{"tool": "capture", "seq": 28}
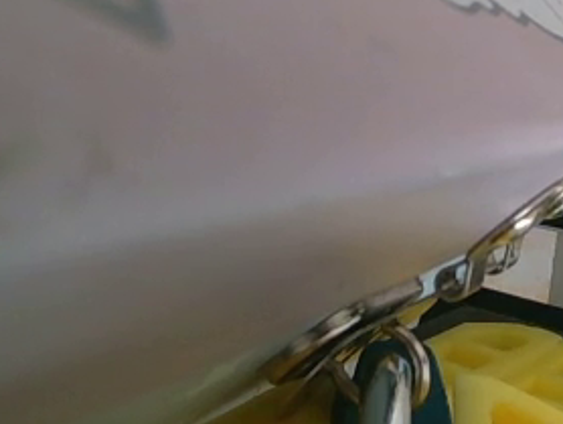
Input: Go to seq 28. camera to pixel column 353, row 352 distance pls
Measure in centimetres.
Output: 8.9 centimeters.
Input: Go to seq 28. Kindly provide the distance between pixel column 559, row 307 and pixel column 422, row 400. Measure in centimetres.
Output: 12.8 centimeters.
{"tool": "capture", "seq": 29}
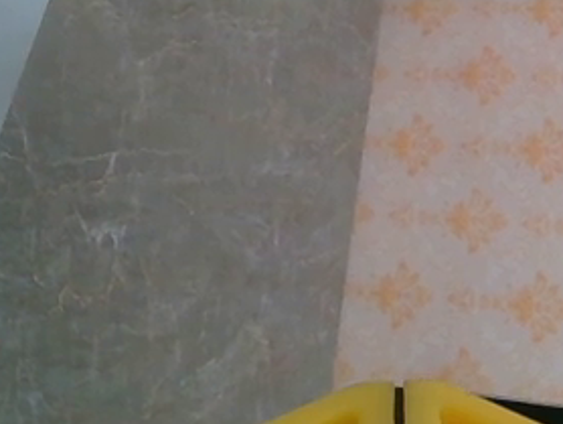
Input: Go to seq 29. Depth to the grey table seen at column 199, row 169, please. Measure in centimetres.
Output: 41.6 centimeters.
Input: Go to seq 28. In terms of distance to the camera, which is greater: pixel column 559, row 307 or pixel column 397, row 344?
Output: Pixel column 559, row 307.
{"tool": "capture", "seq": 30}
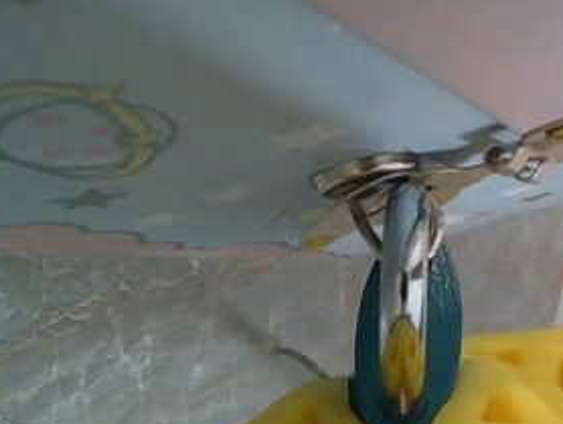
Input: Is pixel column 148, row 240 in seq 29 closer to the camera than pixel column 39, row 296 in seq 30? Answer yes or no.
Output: No.
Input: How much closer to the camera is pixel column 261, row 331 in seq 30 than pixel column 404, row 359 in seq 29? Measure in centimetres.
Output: 45.3 centimeters.
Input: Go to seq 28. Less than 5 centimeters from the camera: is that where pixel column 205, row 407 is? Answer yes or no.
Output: No.
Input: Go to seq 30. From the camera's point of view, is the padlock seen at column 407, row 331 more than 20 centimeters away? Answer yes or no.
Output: No.
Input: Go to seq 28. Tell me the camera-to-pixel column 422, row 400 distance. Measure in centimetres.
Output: 7.8 centimeters.
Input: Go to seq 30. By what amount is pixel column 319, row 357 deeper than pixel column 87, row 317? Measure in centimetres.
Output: 9.8 centimeters.
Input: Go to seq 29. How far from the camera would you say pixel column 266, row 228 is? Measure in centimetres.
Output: 50.4 centimeters.
